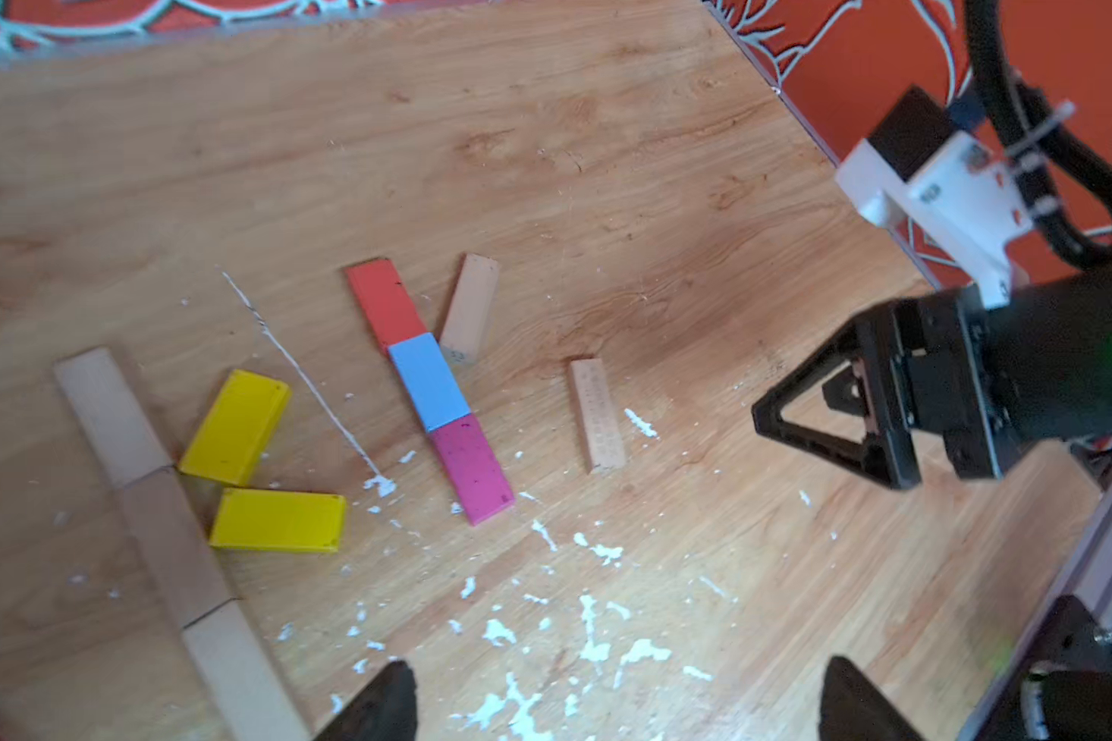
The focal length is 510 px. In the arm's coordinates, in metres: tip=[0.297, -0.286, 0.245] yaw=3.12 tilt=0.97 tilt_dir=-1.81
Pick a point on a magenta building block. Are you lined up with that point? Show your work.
Magenta building block: at (471, 470)
Where the gripper would land if lowered vertically: (500, 674)
Error right in the picture: about -0.029 m
Error up in the picture: about 0.104 m
Picture right, in the arm's axes = (cos(yaw), sin(yaw)) = (cos(3.12), sin(3.12)) = (-1.000, 0.022)
Picture up, in the arm's axes = (-sin(yaw), cos(yaw)) = (-0.022, -1.000)
Move = error right * picture right + error up * picture up = -0.029 * (-1.000, 0.022) + 0.104 * (-0.022, -1.000) = (0.027, -0.105) m
Target = tip + move = (0.297, -0.286) + (0.027, -0.105) = (0.324, -0.391) m
Length of the move = sqrt(0.027^2 + (-0.105)^2) = 0.108 m
Lined up (within 0.02 m)? 0.108 >= 0.02, so no
